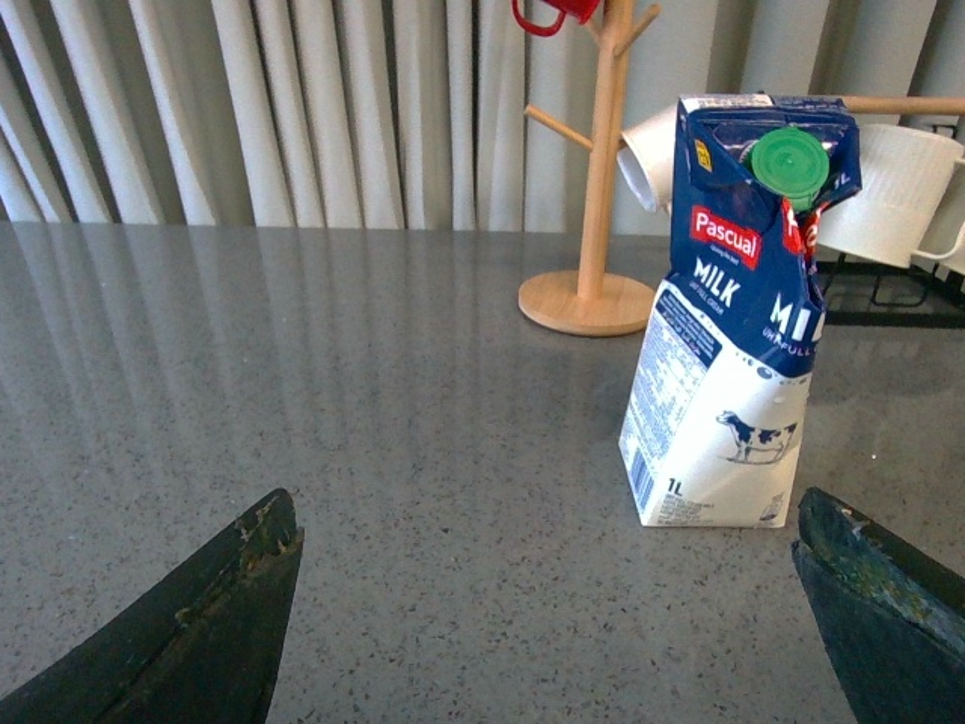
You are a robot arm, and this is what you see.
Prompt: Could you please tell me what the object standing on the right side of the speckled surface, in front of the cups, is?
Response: It is a one-litre carton of Pascual milk with a green cap.

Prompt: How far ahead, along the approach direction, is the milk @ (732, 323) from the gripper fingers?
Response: 15.2 cm forward.

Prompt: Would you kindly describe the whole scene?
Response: A blue and white carton stands on a grey speckled surface, with a wooden mug stand and white cups behind it. Pale curtains hang across the background, and a red cup is partly visible at the top. Two dark gripper fingers reach in from the bottom corners.

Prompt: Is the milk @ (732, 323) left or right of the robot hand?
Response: Going by the photo, right.

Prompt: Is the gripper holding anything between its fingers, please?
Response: No, it isn't.

